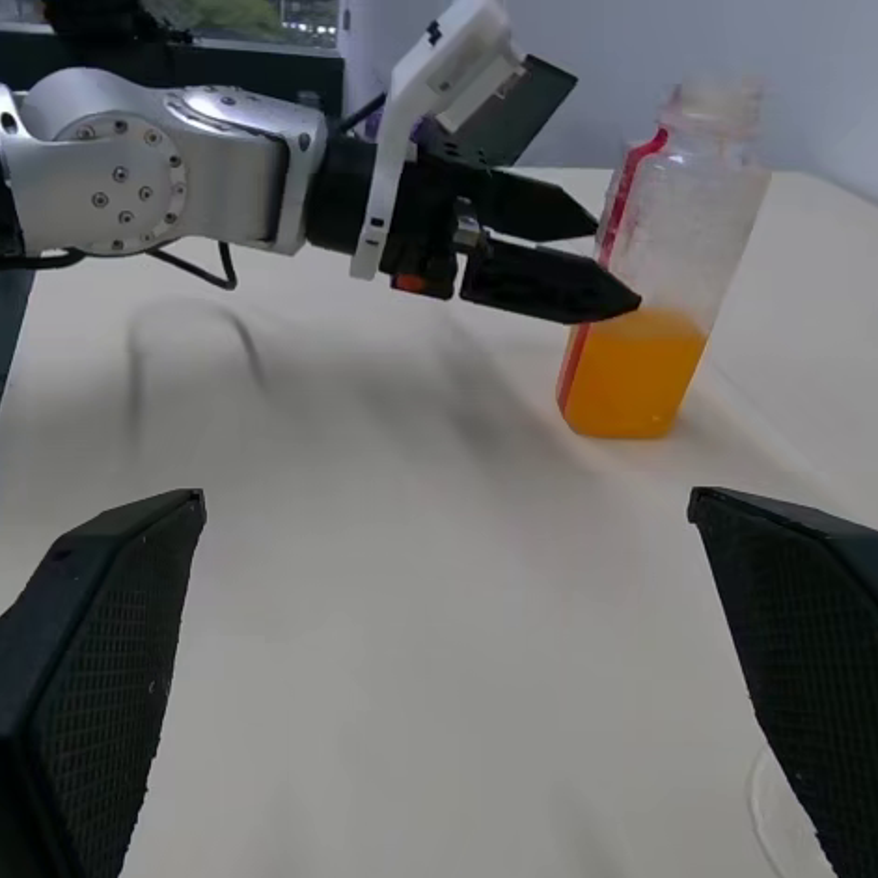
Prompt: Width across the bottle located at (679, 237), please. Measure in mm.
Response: 60 mm

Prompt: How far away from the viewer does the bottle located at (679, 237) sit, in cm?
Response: 29.2 cm

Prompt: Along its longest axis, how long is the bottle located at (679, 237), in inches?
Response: 6.2 in

